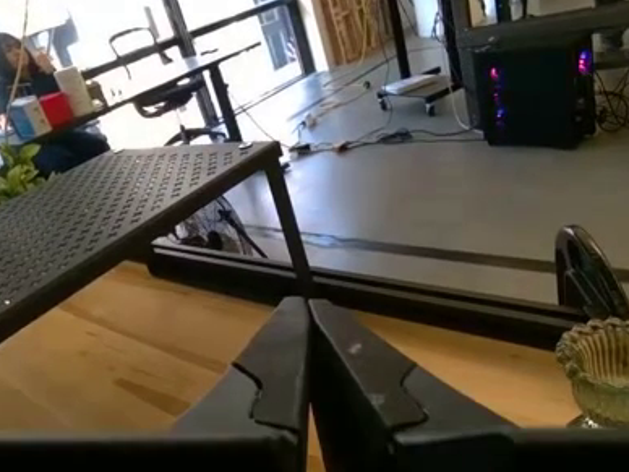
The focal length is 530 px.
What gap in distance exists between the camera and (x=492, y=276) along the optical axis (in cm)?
184.9

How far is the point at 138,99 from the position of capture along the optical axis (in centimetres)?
260.3

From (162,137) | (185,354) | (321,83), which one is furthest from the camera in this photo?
(321,83)

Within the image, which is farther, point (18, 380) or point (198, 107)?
point (198, 107)

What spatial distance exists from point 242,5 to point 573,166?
3224 millimetres

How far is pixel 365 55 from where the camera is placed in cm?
552.9

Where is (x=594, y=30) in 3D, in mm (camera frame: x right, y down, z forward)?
(1294, -961, 2565)

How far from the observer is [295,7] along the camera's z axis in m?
4.977

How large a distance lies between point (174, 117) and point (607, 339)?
12.187 feet

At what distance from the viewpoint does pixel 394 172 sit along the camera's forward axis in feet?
9.359

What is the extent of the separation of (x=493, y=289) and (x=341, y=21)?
13.847ft

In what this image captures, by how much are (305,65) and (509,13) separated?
108.01 inches

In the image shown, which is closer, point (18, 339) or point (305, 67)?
point (18, 339)

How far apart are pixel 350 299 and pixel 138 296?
0.739ft

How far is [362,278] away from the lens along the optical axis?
41.9 centimetres

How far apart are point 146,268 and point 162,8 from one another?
393.8 cm

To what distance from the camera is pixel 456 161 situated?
2777 mm

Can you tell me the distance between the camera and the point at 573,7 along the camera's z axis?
9.353ft

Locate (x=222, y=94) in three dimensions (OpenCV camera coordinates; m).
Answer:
(-0.592, -0.904, 3.332)

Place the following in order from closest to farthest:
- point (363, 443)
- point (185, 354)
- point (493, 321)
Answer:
point (363, 443)
point (493, 321)
point (185, 354)

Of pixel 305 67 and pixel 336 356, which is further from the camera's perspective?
pixel 305 67

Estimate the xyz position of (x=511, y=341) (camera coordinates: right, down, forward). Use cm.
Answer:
(12.5, 6.7, 35.2)

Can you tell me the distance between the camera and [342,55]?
17.601 ft
